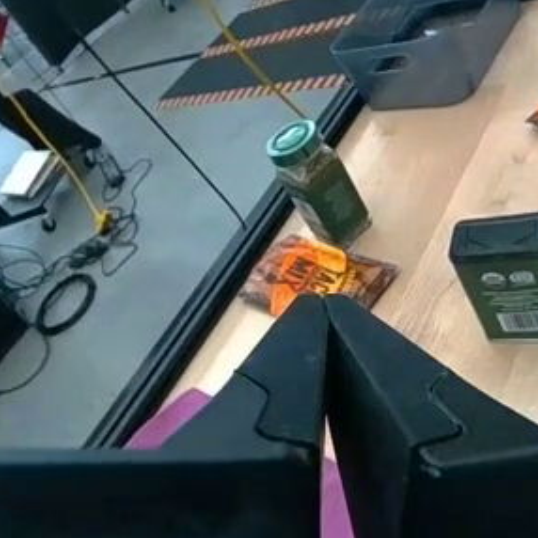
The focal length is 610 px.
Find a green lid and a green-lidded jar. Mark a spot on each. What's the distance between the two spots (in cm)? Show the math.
Green lid: pixel (296, 142), depth ≈ 47.9 cm
Green-lidded jar: pixel (313, 175), depth ≈ 48.6 cm
Gap across the image ≈ 2.9 cm
Depth gap = 48.6 − 47.9 = 0.7 cm
Distance = √(gap across the image² + depth gap²) = √(2.9² + 0.7²) = 3.0 cm
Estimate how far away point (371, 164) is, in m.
0.60
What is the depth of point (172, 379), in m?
0.51
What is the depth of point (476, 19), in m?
0.58
